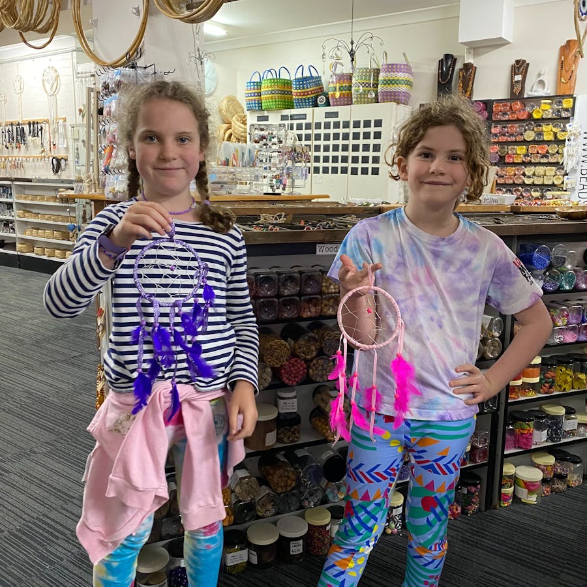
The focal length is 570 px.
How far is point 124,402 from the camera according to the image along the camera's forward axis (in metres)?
1.41

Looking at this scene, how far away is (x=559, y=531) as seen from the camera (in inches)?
98.6

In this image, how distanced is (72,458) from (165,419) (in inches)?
80.1

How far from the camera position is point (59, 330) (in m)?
5.70

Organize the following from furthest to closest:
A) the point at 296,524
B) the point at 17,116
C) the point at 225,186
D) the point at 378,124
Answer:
the point at 17,116
the point at 378,124
the point at 225,186
the point at 296,524

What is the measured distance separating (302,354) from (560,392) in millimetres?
1445

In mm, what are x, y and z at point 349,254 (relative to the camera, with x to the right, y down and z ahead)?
(153, -106, 1568)

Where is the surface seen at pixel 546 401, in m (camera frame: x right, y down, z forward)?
(1.30, 0.55, 2.94)

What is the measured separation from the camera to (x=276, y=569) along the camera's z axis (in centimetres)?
222

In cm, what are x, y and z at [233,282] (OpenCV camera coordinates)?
(-16, -3, 150)

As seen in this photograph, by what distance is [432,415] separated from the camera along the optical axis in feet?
5.00

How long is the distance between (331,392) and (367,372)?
590mm

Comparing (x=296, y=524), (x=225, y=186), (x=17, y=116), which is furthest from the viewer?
(x=17, y=116)

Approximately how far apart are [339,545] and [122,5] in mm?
2530

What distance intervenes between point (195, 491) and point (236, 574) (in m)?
0.95

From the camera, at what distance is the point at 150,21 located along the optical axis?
103 inches

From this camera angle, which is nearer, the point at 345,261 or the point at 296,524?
the point at 345,261

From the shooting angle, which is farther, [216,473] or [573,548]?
[573,548]

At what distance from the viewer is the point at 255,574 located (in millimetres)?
2189

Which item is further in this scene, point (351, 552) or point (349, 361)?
point (349, 361)

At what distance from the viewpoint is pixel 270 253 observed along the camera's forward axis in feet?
6.86

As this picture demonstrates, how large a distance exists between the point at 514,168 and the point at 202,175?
6.04 m

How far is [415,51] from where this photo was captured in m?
7.91
